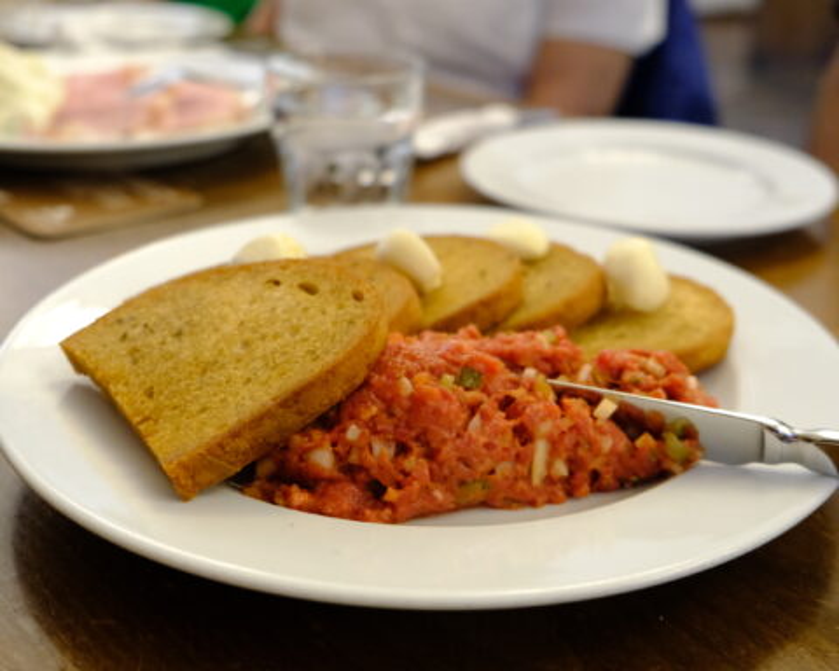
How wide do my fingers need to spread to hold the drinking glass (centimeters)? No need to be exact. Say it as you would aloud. Eight centimetres.
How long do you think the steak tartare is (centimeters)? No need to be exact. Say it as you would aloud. Fifteen centimetres.
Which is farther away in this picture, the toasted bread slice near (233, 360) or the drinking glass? The drinking glass.
